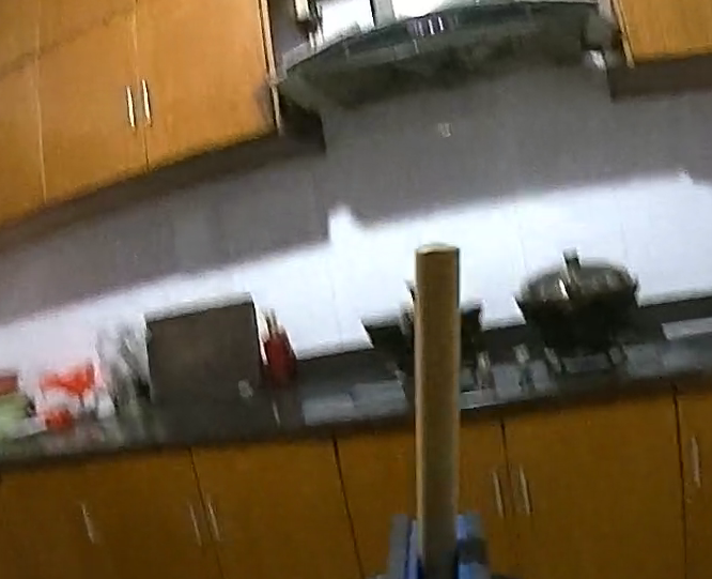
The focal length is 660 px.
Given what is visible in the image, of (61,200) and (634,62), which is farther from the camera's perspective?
(61,200)

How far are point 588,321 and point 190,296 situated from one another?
1315 mm

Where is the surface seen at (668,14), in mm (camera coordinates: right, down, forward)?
(753, -717, 1415)

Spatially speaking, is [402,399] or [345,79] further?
[345,79]

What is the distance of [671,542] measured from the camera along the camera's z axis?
125.5cm

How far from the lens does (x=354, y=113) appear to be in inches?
79.82

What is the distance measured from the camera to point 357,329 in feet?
6.664

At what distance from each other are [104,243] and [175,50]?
2.742ft

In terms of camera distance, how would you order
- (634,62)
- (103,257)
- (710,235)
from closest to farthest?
(634,62), (710,235), (103,257)

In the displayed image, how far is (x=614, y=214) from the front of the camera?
1.814 metres

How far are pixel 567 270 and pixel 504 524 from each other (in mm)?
625

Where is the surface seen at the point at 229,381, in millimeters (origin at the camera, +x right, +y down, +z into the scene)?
(-411, 288, 2081)

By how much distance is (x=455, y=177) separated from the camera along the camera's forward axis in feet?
6.371

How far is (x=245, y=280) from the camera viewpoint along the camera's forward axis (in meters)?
2.136

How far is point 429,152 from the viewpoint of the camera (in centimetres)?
196.3

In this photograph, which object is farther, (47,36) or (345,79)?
(47,36)

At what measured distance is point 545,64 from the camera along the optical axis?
5.950 feet

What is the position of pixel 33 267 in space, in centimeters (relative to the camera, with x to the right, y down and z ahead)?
(-129.2, -12.1, 240.8)

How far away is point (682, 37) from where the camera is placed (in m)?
1.408

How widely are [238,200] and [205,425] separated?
798mm

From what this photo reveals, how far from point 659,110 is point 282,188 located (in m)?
1.192

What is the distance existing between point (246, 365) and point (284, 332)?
0.163m

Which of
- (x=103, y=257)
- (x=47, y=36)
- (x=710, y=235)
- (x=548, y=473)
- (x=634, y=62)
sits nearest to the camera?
(x=548, y=473)
